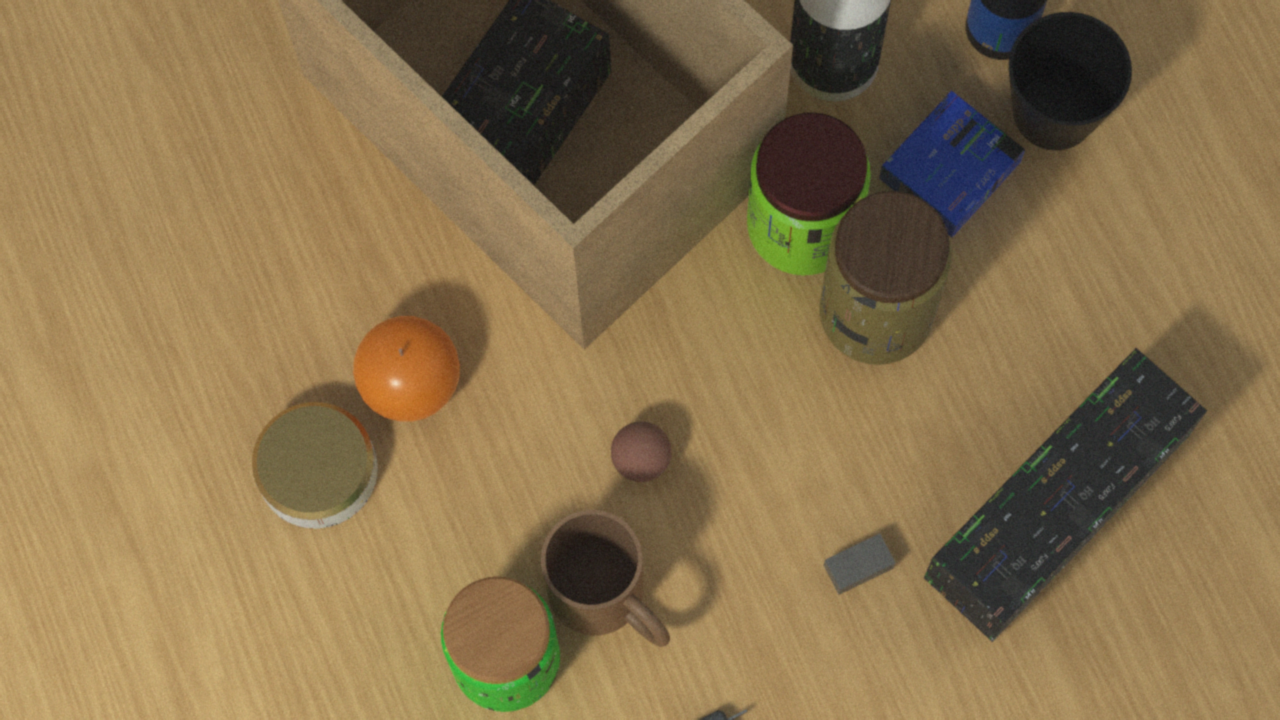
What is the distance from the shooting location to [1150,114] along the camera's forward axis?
6.378 ft

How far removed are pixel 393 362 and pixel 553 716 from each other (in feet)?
0.88

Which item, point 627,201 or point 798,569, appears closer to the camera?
point 627,201

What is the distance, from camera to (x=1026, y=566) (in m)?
1.78

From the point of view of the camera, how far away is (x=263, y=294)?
75.24 inches

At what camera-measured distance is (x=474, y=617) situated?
172.6 centimetres

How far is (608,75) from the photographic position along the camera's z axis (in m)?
1.95

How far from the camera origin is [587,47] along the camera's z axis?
188.6 centimetres

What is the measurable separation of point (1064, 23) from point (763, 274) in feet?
0.92

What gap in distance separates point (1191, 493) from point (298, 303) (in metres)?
0.65

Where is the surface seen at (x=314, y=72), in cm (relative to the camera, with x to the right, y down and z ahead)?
(-23.7, -20.9, 191.9)

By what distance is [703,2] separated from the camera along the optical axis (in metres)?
1.76

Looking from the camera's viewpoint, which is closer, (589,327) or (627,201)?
(627,201)

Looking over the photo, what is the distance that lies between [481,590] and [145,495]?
0.29 m

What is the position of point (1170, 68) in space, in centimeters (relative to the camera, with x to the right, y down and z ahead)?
(39.3, -21.6, 195.5)

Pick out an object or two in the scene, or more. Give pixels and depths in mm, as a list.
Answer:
- box (1063, 494): 1791 mm
- cup (1066, 78): 1949 mm

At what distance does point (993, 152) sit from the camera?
1.91 meters

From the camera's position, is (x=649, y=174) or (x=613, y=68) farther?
(x=613, y=68)
